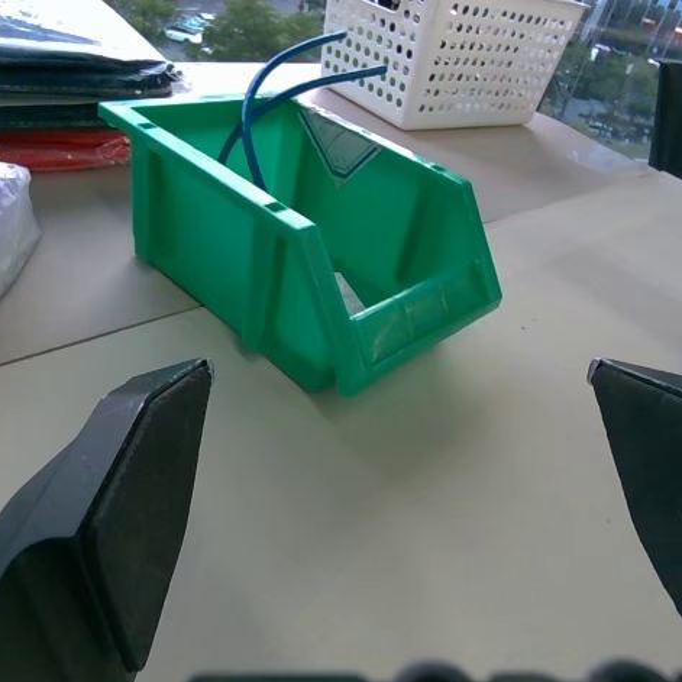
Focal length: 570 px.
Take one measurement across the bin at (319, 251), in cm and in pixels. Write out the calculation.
True size ≈ 18.0 cm
Edge pixels: (132, 159), (467, 324)
Apparent size = √((467 - 132)² + (324 - 159)²) = 373 px
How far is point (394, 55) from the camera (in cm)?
54.9
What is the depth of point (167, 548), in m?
0.079
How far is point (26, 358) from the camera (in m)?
0.236
